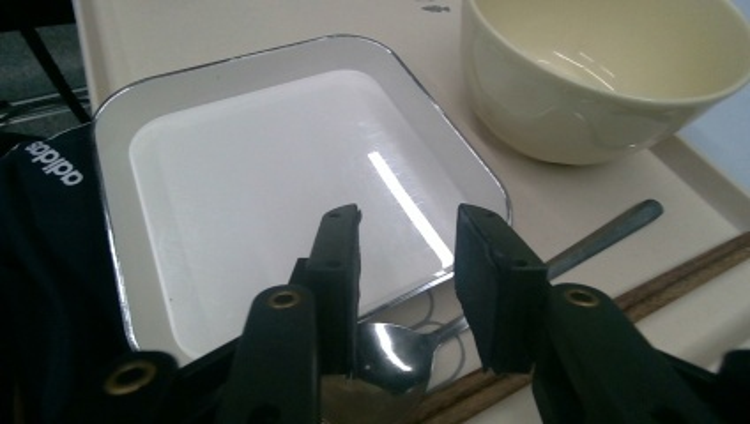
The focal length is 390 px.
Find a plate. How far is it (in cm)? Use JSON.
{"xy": [259, 138], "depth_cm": 19.7}
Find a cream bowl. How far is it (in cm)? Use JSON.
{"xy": [595, 73], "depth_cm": 22.3}
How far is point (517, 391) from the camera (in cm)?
13.9
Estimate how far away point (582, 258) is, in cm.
17.0
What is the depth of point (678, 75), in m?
0.183
